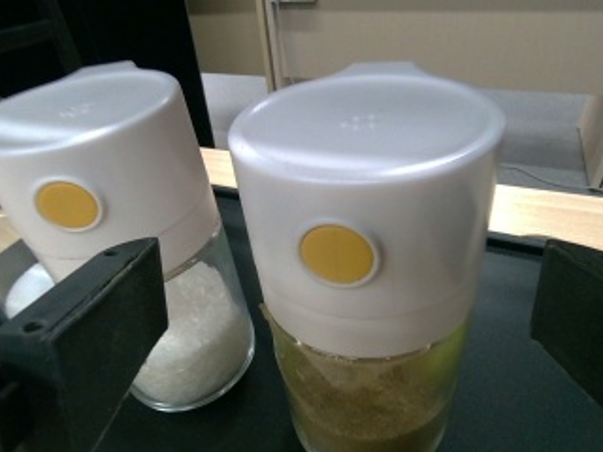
Operator: Of the point at <4, 49> and the point at <172, 396>, is the latter farther from the camera? (yes/no)
Robot: No
Operator: Of the point at <387, 166> and the point at <330, 334>, is the latter farther from the camera? (yes/no)
Robot: Yes
Operator: Of the point at <347, 400> and the point at <300, 164>, is the latter farther from the camera? (yes/no)
Robot: No
Operator: Where along the depth axis is the point at <477, 166>, counting from the camera, in cm? Number only.
Robot: 7.4
Operator: Please determine how far apart the point at <330, 334> and the point at <300, 164> are. Give it in cm. Number only.
Robot: 4.1
Operator: How far apart are the point at <477, 166> and the point at <4, 49> in real space, point to point, in cm? Number only.
Robot: 30.5
Operator: From the point at <172, 396>, how far is the point at <387, 166>, in cm? Number only.
Robot: 14.0
